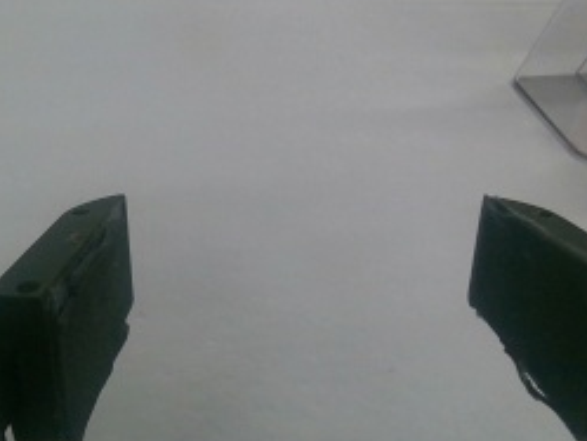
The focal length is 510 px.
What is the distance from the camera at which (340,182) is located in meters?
0.196

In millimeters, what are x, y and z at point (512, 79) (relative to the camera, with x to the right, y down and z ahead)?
(110, -72, 268)

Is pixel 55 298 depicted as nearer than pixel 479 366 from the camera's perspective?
Yes

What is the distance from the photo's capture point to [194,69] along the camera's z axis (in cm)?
22.3

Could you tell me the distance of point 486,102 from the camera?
250 millimetres

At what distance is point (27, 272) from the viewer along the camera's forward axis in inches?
2.68

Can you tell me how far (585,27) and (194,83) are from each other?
0.170 metres

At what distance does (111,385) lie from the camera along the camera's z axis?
13.1 cm

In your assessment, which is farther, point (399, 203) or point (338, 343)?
point (399, 203)

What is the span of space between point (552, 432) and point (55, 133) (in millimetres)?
188

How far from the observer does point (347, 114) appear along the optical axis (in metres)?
0.224

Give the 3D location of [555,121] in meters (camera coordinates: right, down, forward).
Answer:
(0.118, -0.045, 0.243)

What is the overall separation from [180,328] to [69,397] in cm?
7.8

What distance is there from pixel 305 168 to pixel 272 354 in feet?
0.255

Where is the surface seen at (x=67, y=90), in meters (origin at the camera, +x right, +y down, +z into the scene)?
(-0.091, -0.052, 0.198)

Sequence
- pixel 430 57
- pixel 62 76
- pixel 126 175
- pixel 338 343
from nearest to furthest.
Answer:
1. pixel 338 343
2. pixel 126 175
3. pixel 62 76
4. pixel 430 57

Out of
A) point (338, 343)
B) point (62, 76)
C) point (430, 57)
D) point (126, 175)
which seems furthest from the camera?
point (430, 57)

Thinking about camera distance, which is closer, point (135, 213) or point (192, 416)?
point (192, 416)

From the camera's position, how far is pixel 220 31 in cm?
24.5

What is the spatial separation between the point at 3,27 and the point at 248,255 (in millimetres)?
157

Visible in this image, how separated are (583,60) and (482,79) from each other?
4.4 cm

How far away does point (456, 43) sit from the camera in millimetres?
280

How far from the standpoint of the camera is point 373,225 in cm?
18.6
